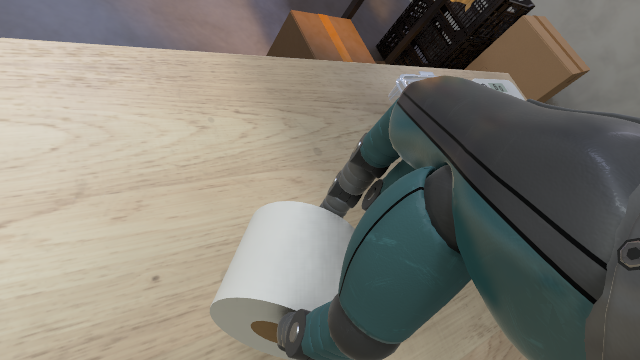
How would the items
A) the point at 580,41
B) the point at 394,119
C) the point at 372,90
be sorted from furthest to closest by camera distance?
the point at 580,41 → the point at 372,90 → the point at 394,119

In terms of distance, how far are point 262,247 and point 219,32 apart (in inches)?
70.98

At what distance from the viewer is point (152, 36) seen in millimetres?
1577

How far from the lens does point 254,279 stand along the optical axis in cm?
17.0

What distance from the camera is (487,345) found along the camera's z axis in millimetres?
463

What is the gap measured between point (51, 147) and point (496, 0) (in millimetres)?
2007

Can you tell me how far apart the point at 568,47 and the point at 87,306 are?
7.556 ft

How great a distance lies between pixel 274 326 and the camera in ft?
0.59

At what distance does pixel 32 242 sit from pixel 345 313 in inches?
11.11

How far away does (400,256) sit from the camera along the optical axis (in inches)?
3.54

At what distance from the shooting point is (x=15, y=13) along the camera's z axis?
1327 millimetres

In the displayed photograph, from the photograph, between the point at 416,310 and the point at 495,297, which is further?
the point at 416,310

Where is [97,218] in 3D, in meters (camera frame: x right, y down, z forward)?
(-0.180, 0.031, 0.319)

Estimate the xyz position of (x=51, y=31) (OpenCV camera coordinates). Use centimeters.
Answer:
(-92.8, -51.3, 136.1)

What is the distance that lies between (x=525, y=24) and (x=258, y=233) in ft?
6.78

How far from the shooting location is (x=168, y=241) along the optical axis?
33.8 centimetres

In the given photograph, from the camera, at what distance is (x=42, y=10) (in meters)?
1.38

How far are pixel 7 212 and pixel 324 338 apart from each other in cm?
28.8

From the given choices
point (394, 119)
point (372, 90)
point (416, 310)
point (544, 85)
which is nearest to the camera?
point (416, 310)

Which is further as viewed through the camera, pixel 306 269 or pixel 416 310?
pixel 306 269

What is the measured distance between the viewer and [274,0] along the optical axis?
2135mm

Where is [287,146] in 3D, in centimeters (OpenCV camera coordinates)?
(-3.8, -3.9, 46.3)

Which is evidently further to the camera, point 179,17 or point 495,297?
point 179,17
